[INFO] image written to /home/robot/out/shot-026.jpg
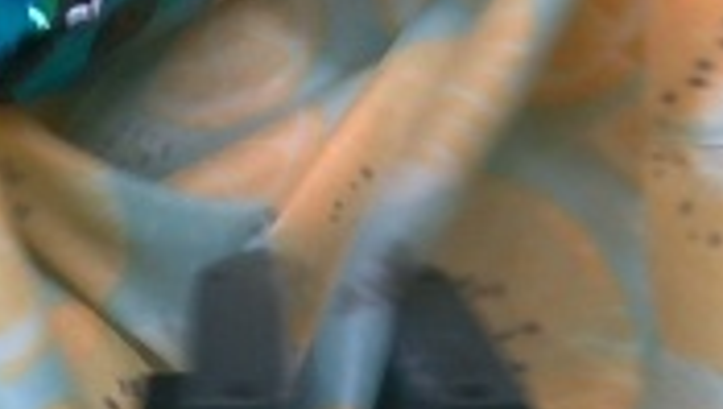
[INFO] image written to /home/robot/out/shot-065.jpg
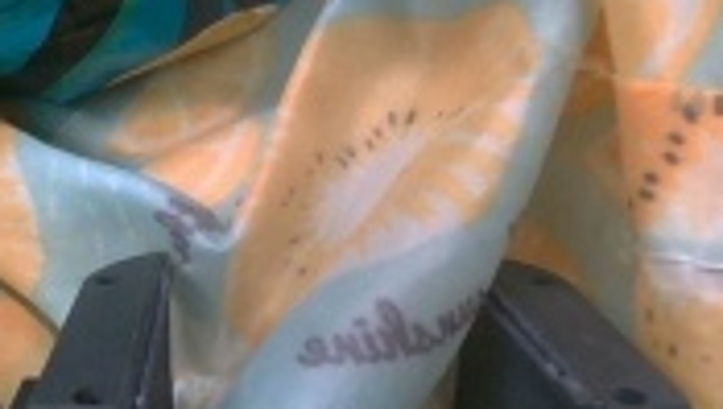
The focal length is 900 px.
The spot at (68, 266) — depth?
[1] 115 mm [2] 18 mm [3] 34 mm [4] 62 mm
[1] 115 mm
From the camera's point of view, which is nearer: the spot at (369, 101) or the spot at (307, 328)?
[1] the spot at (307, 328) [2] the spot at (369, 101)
[1] the spot at (307, 328)
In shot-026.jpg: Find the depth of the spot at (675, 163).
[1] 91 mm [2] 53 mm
[1] 91 mm
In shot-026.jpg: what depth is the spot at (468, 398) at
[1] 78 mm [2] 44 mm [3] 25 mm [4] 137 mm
[1] 78 mm
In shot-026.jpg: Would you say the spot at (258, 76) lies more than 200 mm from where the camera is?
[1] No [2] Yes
[1] No
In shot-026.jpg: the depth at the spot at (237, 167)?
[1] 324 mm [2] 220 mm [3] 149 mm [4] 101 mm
[3] 149 mm
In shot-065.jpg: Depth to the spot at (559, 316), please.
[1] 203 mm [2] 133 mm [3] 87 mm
[3] 87 mm
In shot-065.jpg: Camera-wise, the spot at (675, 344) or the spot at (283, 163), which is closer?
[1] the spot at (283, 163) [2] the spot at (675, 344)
[2] the spot at (675, 344)
